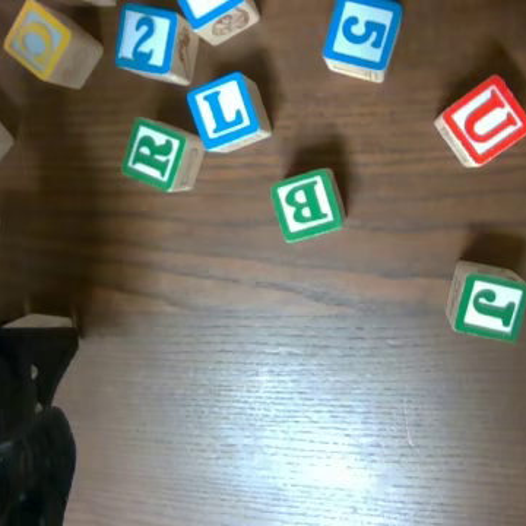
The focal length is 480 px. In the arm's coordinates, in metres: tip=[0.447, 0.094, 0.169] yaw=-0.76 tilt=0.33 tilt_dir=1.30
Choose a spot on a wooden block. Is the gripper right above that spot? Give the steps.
Wooden block: pixel (225, 103)
Going straight down, the gripper lands at: (350, 281)
Gap right in the picture ≈ -0.059 m
Gap up in the picture ≈ 0.093 m
Picture right, in the arm's axes = (cos(yaw), sin(yaw)) = (cos(-0.76), sin(-0.76)) = (0.725, -0.689)
Picture up, in the arm's axes = (-sin(yaw), cos(yaw)) = (0.689, 0.725)
Move = gap right · picture right + gap up · picture up = -0.059 · (0.725, -0.689) + 0.093 · (0.689, 0.725) = (0.021, 0.108) m
Target = tip + move = (0.447, 0.094) + (0.021, 0.108) = (0.468, 0.202) m
Distance to move = √(0.021² + 0.108²) = 0.110 m
Lined up (within 0.02 m)? 0.110 ≥ 0.02, so no
